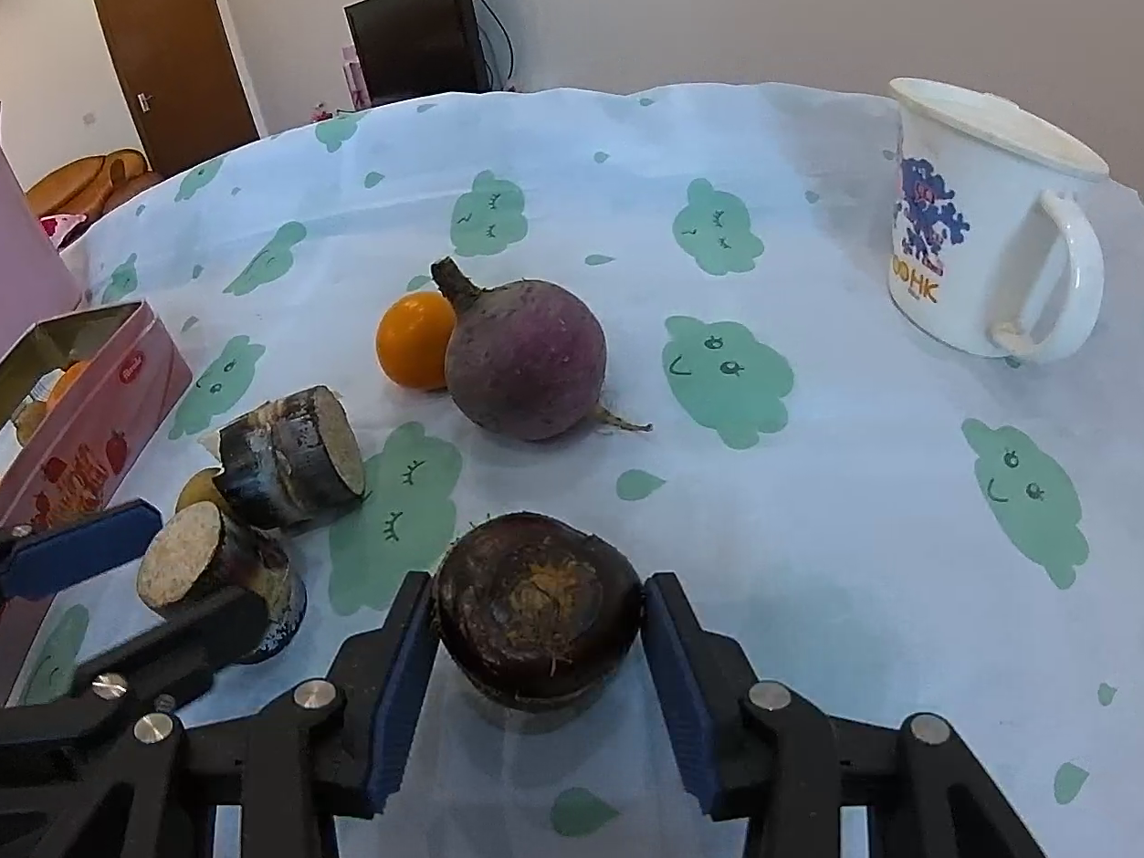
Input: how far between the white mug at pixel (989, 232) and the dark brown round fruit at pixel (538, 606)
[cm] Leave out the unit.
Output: 19.4
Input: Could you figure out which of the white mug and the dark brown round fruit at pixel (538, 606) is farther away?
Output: white mug
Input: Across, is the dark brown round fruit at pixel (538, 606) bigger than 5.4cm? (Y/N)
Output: N.
